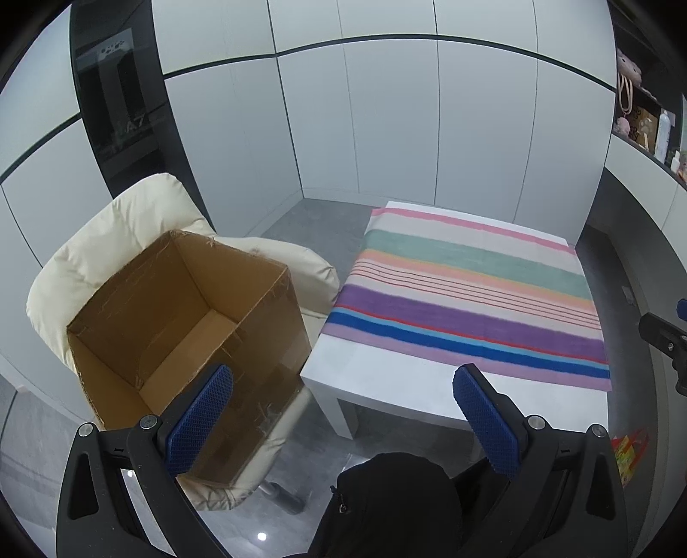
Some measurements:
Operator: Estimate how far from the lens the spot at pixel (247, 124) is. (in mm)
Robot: It's roughly 1114 millimetres from the lens.
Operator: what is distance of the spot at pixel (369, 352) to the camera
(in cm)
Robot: 40.0 centimetres.
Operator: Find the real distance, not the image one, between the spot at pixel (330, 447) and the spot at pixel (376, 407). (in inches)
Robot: Roughly 17.7 inches in a straight line.
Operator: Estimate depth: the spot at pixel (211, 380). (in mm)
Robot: Around 88 millimetres.
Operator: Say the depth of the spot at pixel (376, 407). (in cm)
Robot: That's 36.3 centimetres.
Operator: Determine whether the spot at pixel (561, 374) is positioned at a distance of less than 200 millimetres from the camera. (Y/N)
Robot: N
